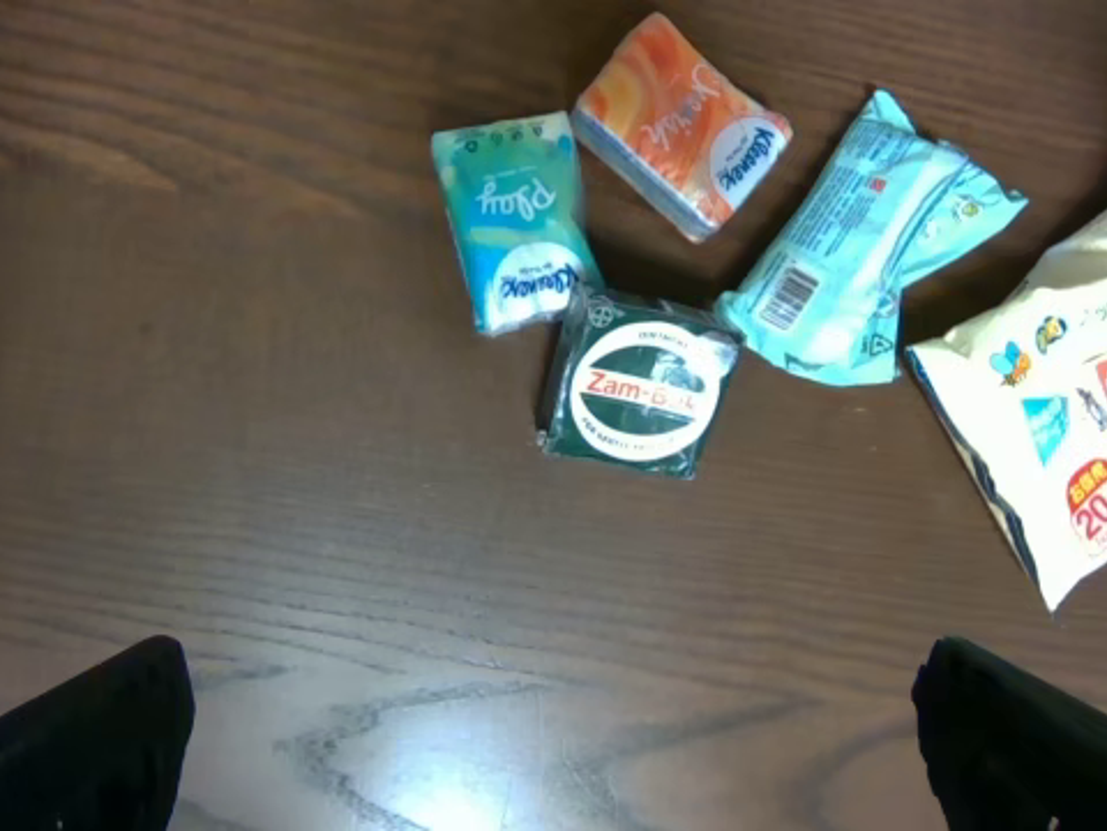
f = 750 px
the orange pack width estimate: 73 millimeters.
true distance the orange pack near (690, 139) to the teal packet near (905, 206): 88 millimeters.
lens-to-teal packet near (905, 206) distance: 290 millimeters.
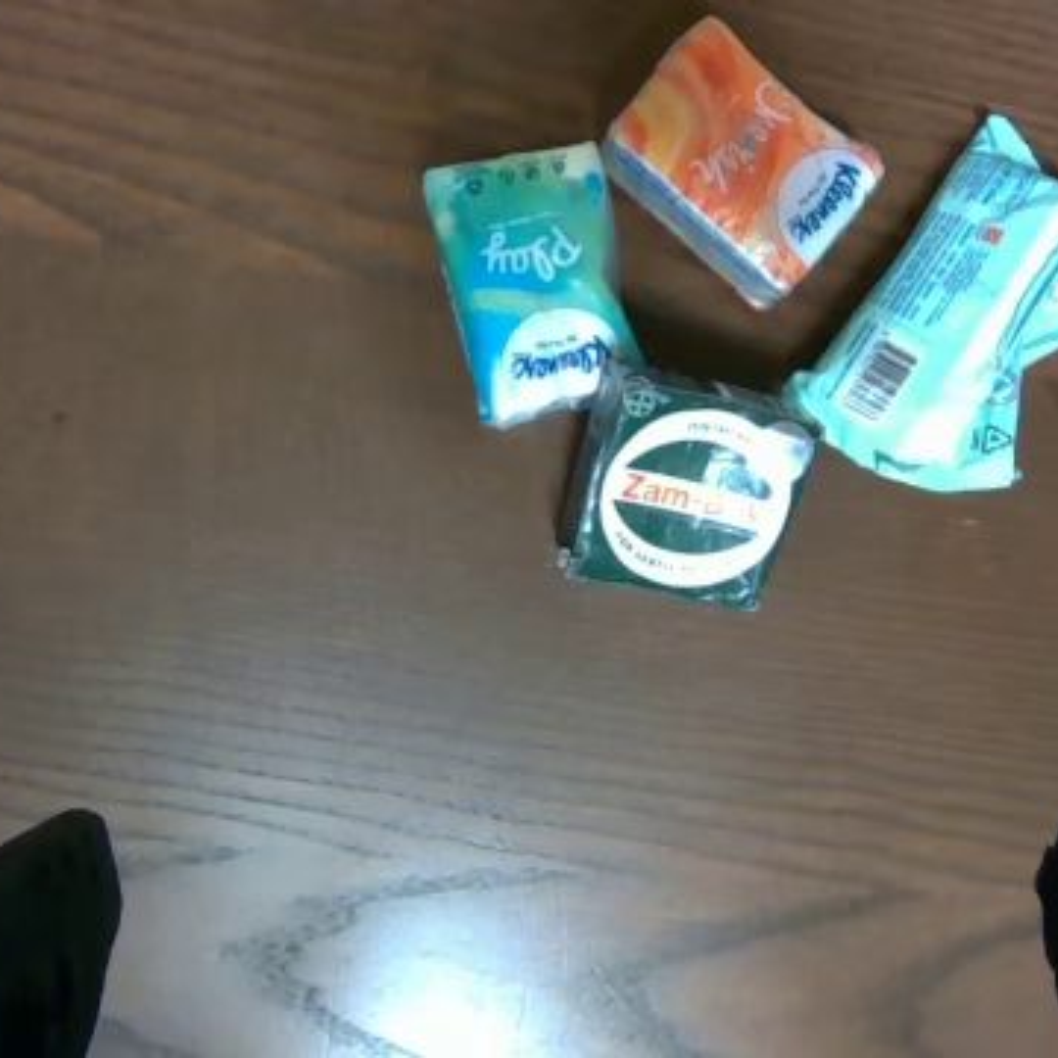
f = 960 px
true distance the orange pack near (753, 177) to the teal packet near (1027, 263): 88 millimeters.
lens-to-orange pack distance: 283 millimeters.
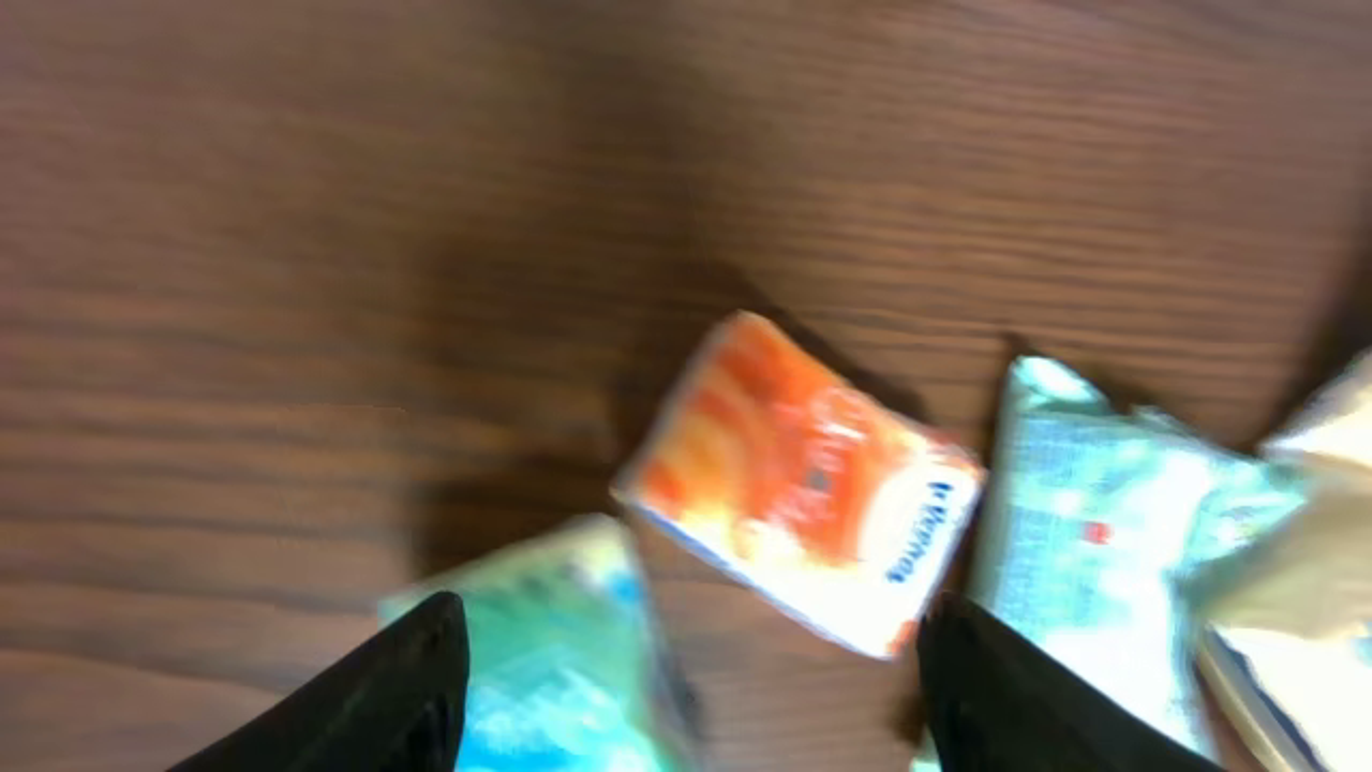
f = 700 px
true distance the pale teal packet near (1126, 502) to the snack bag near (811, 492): 85 millimeters.
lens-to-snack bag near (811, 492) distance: 165 millimeters.
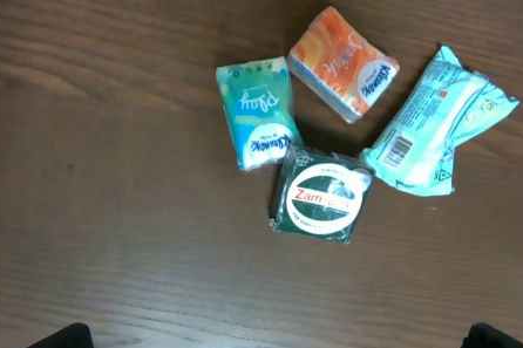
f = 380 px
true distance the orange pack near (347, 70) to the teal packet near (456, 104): 88 millimeters.
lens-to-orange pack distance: 283 millimeters.
